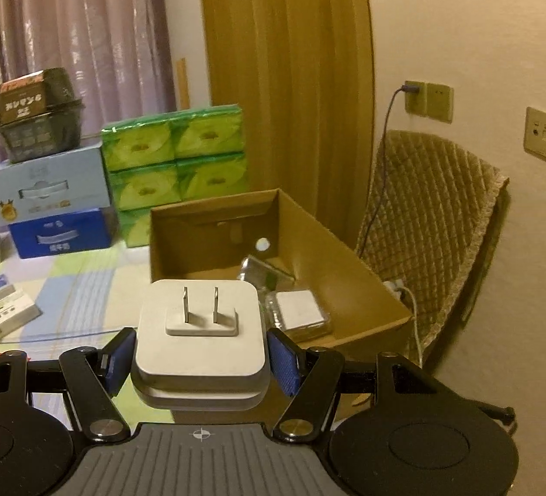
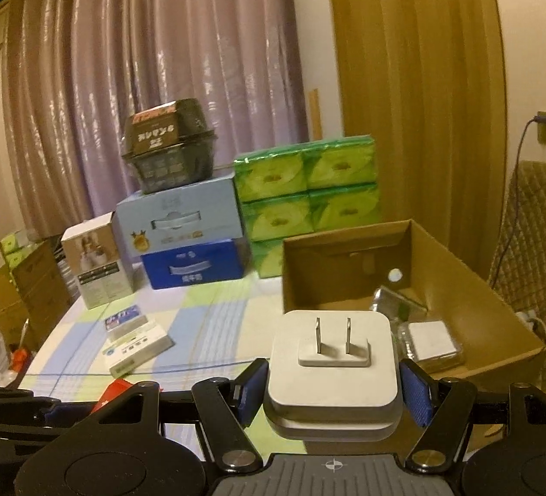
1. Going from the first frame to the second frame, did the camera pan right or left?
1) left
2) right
1
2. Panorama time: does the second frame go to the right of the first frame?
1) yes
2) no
2
